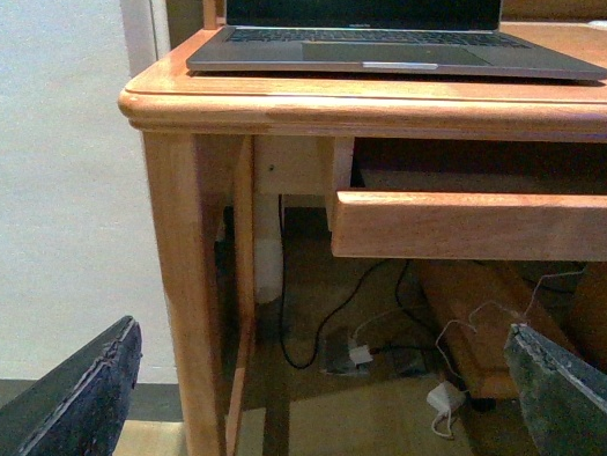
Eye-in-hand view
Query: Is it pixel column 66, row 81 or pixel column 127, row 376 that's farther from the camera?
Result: Pixel column 66, row 81
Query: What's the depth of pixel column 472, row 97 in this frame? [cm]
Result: Roughly 30.4 cm
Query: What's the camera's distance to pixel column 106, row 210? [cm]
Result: Roughly 66.5 cm
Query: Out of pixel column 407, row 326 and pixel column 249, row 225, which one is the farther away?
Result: Pixel column 407, row 326
